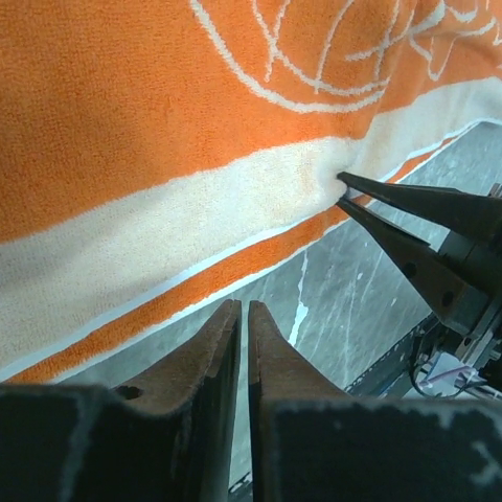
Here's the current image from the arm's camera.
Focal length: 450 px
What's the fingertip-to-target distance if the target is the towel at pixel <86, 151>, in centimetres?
7.3cm
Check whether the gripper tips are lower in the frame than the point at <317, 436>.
no
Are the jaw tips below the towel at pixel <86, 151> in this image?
yes
